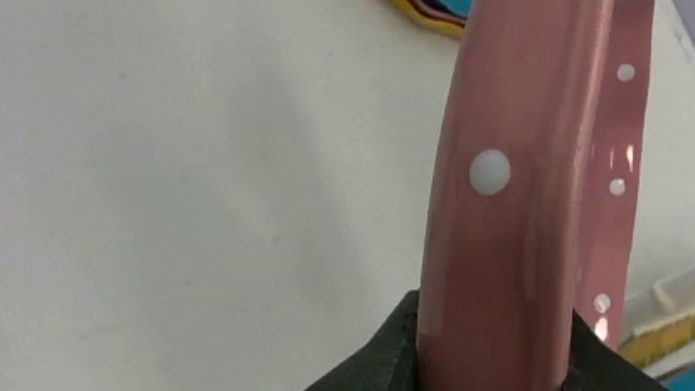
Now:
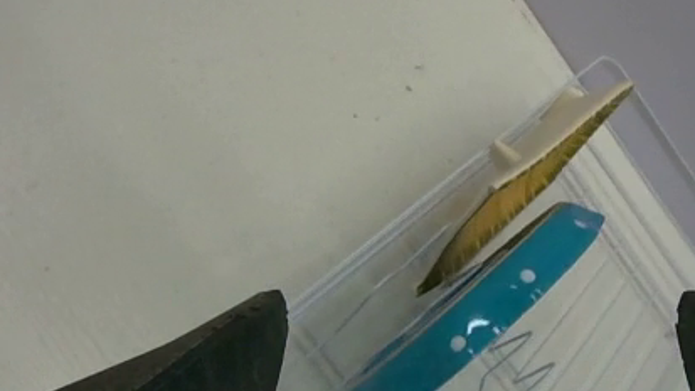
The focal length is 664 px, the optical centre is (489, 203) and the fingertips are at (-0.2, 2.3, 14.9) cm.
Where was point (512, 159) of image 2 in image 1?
[666, 306]
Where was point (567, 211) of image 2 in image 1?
out of view
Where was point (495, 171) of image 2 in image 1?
[651, 311]
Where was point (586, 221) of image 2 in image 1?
out of view
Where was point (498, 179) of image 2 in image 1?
[642, 325]
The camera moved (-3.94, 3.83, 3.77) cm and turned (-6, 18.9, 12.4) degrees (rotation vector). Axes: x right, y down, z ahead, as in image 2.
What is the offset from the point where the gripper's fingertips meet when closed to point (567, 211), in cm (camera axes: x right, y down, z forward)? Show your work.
In image 1: out of view, so can't triangulate
Depth by eye ≈ 35.4 cm
Right of the camera = (x − centre x) × depth ÷ focal length = (567 − 489) × 35.4 ÷ 664 = 4.2 cm
Down from the camera = (y − centre y) × depth ÷ focal length = (211 − 203) × 35.4 ÷ 664 = 0.4 cm
From the fingertips = (right, down, depth) − fingertips = (4.2, 0.4, 35.4) − (-0.2, 2.3, 14.9) = (4.4, -1.9, 20.5) cm
Between the fingers? no
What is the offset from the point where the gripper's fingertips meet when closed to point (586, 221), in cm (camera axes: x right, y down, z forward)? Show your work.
In image 1: out of view, so can't triangulate
Depth by eye ≈ 35.5 cm
Right of the camera = (x − centre x) × depth ÷ focal length = (586 − 489) × 35.5 ÷ 664 = 5.2 cm
Down from the camera = (y − centre y) × depth ÷ focal length = (221 − 203) × 35.5 ÷ 664 = 1.0 cm
From the fingertips = (right, down, depth) − fingertips = (5.2, 1.0, 35.5) − (-0.2, 2.3, 14.9) = (5.4, -1.3, 20.6) cm
Between the fingers? no
